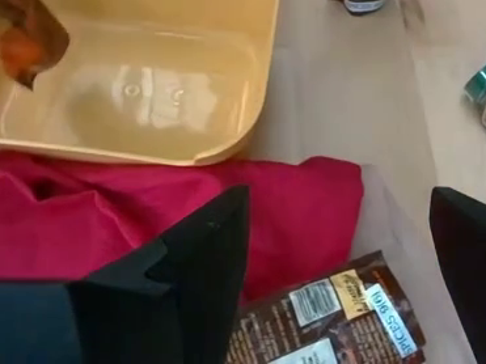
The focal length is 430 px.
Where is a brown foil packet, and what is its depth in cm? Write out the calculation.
Position in the image: (342, 320)
Opposite edges: (246, 307), (410, 307)
Apparent span = 410 − 246 = 164 px
Real span ≈ 8.6 cm
Depth = focal length × real span / apparent span = 430 × 8.6 / 164 = 22.5 cm
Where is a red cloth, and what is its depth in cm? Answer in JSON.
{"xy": [50, 215], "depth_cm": 25.2}
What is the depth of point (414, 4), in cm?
36.1
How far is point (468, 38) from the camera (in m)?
0.349
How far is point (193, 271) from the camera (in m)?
0.066
